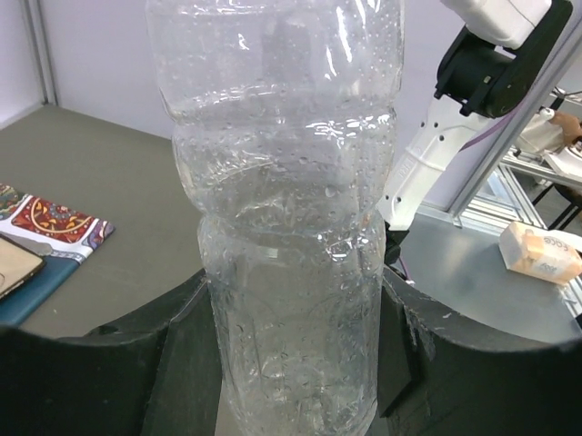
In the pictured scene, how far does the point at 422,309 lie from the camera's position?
0.284 ft

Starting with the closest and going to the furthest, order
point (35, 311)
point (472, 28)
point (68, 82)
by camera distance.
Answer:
point (472, 28) → point (35, 311) → point (68, 82)

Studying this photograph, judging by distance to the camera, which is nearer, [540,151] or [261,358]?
[261,358]

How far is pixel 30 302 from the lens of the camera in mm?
454

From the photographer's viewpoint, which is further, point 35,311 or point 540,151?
point 540,151

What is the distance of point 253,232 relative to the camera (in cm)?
9.8

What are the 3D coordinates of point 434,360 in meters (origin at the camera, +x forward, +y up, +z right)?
(0.070, -0.028, 0.027)

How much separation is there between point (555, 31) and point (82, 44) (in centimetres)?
85.1

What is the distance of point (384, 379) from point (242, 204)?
0.215ft

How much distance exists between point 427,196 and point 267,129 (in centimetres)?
86.6

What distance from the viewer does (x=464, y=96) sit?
1.414ft

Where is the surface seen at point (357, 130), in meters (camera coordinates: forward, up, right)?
(0.095, 0.024, 0.017)

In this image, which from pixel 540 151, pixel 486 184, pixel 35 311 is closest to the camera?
pixel 35 311

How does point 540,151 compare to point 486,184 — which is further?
point 540,151

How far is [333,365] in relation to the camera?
11.4cm

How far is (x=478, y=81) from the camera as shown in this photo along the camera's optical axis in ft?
1.352

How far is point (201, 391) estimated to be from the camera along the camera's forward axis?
99mm

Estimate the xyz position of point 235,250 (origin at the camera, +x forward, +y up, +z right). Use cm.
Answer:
(10.2, -0.9, -1.7)

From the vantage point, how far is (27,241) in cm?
52.2

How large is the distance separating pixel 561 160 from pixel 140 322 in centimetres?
156.0

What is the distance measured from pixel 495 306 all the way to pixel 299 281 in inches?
28.16

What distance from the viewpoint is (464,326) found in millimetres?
74

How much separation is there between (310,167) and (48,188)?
685 millimetres
